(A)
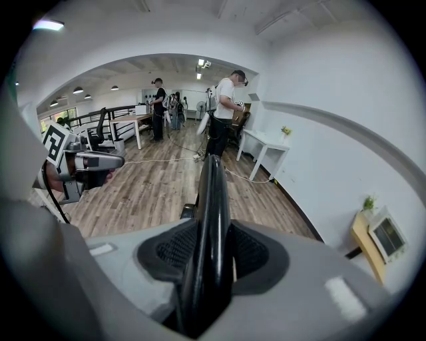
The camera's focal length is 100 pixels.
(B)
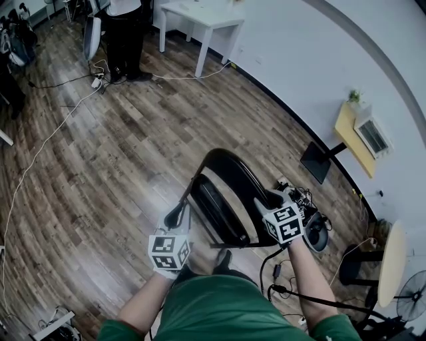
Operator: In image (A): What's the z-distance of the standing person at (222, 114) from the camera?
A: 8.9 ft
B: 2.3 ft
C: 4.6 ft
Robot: C
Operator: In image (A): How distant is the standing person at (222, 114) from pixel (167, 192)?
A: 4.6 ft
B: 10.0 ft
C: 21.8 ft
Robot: A
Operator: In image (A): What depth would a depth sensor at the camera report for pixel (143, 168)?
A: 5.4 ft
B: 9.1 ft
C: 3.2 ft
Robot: A
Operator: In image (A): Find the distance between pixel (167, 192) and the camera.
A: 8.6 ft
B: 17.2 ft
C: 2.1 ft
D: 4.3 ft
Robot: D
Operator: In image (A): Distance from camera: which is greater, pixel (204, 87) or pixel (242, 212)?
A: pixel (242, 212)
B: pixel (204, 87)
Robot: B
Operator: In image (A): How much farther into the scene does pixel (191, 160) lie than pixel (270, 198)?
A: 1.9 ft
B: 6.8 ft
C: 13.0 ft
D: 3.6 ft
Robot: A
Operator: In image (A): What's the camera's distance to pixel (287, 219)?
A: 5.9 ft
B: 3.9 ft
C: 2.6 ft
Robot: B
